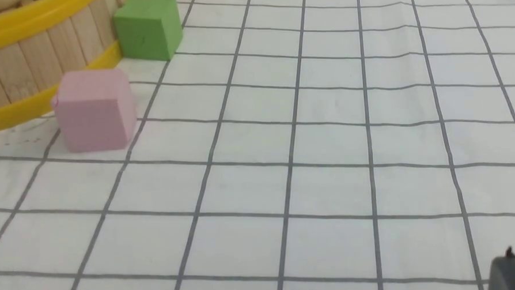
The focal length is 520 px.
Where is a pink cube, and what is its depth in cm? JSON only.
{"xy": [93, 101], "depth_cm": 29.1}
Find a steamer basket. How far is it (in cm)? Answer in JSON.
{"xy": [49, 37], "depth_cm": 31.9}
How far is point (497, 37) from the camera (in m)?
0.418
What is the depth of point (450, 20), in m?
0.439
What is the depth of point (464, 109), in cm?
34.9
